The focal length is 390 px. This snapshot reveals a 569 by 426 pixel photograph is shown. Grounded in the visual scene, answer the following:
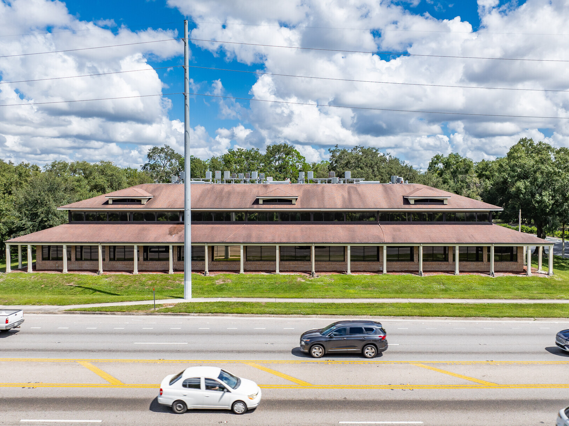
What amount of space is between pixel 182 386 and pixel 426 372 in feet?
32.2

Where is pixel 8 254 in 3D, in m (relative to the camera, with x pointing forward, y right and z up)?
(38.95, -26.99, -4.07)

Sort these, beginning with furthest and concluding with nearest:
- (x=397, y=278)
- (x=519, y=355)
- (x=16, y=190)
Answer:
(x=16, y=190), (x=397, y=278), (x=519, y=355)

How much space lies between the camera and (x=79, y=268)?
133ft

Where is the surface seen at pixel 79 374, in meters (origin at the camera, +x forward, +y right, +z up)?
(15.93, -8.17, -6.45)

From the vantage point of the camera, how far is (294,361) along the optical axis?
17467 millimetres

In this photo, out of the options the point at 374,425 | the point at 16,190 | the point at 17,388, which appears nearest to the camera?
the point at 374,425

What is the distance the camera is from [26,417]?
12668 millimetres

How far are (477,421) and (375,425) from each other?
321 centimetres

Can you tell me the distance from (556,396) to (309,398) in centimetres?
881

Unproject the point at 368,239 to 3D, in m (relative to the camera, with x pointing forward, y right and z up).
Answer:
(38.55, 8.27, -2.63)

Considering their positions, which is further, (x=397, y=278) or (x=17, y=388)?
(x=397, y=278)

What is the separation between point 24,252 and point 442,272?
165 ft

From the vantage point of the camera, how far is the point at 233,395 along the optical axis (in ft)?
41.9

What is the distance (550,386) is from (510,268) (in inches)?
1109

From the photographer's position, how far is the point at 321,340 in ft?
58.7

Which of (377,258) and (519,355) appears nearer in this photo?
(519,355)

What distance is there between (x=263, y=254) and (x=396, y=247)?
1365cm

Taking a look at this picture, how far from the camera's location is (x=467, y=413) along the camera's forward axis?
42.2 ft

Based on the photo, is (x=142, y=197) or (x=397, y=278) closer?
(x=397, y=278)

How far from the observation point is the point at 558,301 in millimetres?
29671

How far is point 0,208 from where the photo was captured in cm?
4943

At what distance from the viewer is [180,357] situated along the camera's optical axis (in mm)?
17929
